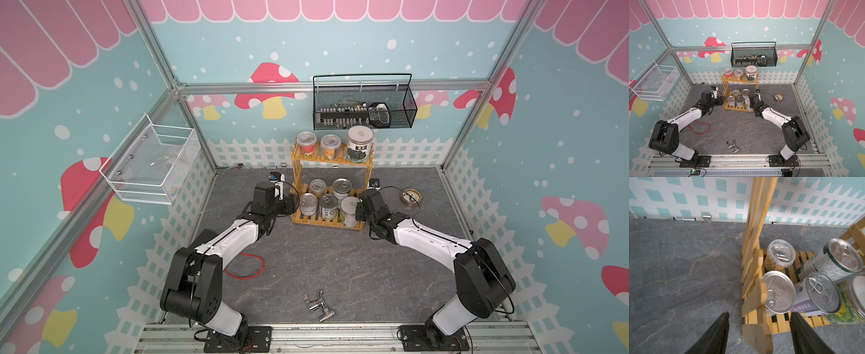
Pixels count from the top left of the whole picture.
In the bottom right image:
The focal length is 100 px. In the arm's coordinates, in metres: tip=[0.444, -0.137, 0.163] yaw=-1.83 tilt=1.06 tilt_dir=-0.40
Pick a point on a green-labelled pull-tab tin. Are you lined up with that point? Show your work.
Green-labelled pull-tab tin: pixel (845, 255)
Going straight down, the gripper lands at: (742, 325)
Gap right in the picture ≈ 0.185 m
Gap up in the picture ≈ 0.111 m
Picture right, in the arm's axes = (cos(yaw), sin(yaw)) = (cos(-1.83), sin(-1.83)) = (-0.256, -0.967)
Picture up, in the arm's axes = (-sin(yaw), cos(yaw)) = (0.967, -0.256)
Move = gap right · picture right + gap up · picture up = 0.185 · (-0.256, -0.967) + 0.111 · (0.967, -0.256) = (0.060, -0.207) m
New position = tip + move = (0.444, -0.137) + (0.060, -0.207) = (0.504, -0.344) m
Distance to move = √(0.060² + (-0.207)²) = 0.216 m
Lined up (within 0.02 m)? 0.216 ≥ 0.02, so no
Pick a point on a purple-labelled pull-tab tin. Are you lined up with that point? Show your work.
Purple-labelled pull-tab tin: pixel (824, 291)
Going straight down, the gripper lands at: (742, 325)
Gap right in the picture ≈ 0.144 m
Gap up in the picture ≈ 0.050 m
Picture right, in the arm's axes = (cos(yaw), sin(yaw)) = (cos(-1.83), sin(-1.83)) = (-0.256, -0.967)
Picture up, in the arm's axes = (-sin(yaw), cos(yaw)) = (0.967, -0.256)
Move = gap right · picture right + gap up · picture up = 0.144 · (-0.256, -0.967) + 0.050 · (0.967, -0.256) = (0.011, -0.152) m
New position = tip + move = (0.444, -0.137) + (0.011, -0.152) = (0.455, -0.289) m
Distance to move = √(0.011² + (-0.152)²) = 0.152 m
Lined up (within 0.02 m)? 0.152 ≥ 0.02, so no
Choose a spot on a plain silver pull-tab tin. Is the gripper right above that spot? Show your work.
Plain silver pull-tab tin: pixel (780, 291)
Going straight down, the gripper lands at: (742, 325)
Gap right in the picture ≈ 0.058 m
Gap up in the picture ≈ 0.049 m
Picture right, in the arm's axes = (cos(yaw), sin(yaw)) = (cos(-1.83), sin(-1.83)) = (-0.256, -0.967)
Picture up, in the arm's axes = (-sin(yaw), cos(yaw)) = (0.967, -0.256)
Move = gap right · picture right + gap up · picture up = 0.058 · (-0.256, -0.967) + 0.049 · (0.967, -0.256) = (0.033, -0.069) m
New position = tip + move = (0.444, -0.137) + (0.033, -0.069) = (0.477, -0.206) m
Distance to move = √(0.033² + (-0.069)²) = 0.076 m
Lined up (within 0.02 m)? 0.076 ≥ 0.02, so no
